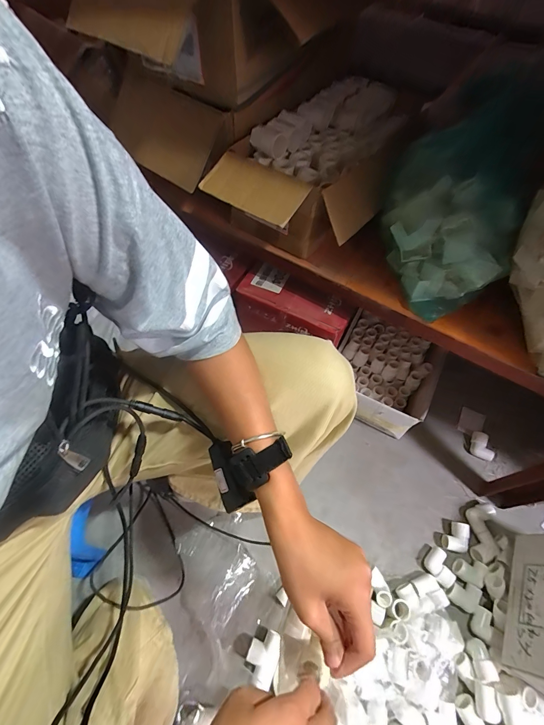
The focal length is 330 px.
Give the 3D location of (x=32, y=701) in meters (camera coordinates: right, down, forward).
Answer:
(-0.206, 0.292, 0.283)

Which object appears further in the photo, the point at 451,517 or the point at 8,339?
the point at 451,517

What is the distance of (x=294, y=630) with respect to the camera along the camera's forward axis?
1.153 ft

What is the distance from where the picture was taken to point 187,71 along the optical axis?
501 millimetres

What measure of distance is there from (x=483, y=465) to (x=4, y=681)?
0.858 m

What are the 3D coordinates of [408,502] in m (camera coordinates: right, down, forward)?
(0.295, 0.302, 0.709)

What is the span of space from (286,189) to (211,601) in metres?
0.681

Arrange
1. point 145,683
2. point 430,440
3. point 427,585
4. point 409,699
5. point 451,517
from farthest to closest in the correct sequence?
point 430,440 → point 451,517 → point 427,585 → point 409,699 → point 145,683

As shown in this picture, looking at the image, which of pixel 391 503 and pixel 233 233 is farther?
pixel 391 503

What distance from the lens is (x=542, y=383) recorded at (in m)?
0.460

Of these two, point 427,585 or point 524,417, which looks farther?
point 524,417

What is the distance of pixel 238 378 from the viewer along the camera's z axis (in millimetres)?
322

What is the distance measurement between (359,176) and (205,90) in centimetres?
27.9

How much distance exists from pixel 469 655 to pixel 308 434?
0.559m

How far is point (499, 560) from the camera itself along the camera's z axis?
0.639 m

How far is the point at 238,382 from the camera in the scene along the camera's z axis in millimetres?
320

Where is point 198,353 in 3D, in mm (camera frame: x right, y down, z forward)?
(-71, -9, 320)

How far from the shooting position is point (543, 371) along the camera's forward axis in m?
0.464

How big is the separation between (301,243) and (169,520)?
593mm

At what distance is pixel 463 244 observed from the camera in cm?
47.6

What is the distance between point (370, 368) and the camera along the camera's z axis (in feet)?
2.642

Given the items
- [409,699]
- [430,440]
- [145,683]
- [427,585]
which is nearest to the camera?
[145,683]

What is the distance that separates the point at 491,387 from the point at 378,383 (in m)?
0.269
